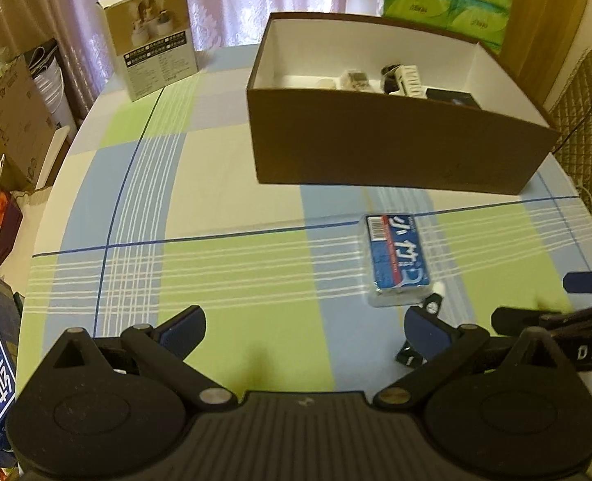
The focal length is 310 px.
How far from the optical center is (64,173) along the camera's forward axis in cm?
34.7

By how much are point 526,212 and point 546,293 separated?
0.378 ft

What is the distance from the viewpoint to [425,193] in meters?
0.33

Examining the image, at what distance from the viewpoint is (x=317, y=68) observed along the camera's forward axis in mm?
438

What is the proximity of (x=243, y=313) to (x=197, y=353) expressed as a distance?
54 millimetres

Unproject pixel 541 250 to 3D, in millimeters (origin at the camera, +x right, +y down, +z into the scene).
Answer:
(301, 15, 286)

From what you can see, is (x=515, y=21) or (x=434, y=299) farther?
(x=515, y=21)

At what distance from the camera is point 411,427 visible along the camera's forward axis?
0.161 ft

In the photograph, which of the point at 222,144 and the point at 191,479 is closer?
the point at 191,479

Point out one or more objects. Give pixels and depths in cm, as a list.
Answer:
- tablecloth (226, 284): 27.3 cm

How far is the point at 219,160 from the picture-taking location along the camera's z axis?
353 mm

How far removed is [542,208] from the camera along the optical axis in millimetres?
319

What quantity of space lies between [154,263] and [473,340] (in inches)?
11.10

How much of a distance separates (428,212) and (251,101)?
0.22 metres

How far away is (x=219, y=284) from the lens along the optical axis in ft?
0.90

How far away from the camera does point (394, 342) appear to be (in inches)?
9.59

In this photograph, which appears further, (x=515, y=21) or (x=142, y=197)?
(x=515, y=21)

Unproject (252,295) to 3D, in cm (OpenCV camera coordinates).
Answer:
(-3.9, 4.9, 26.8)
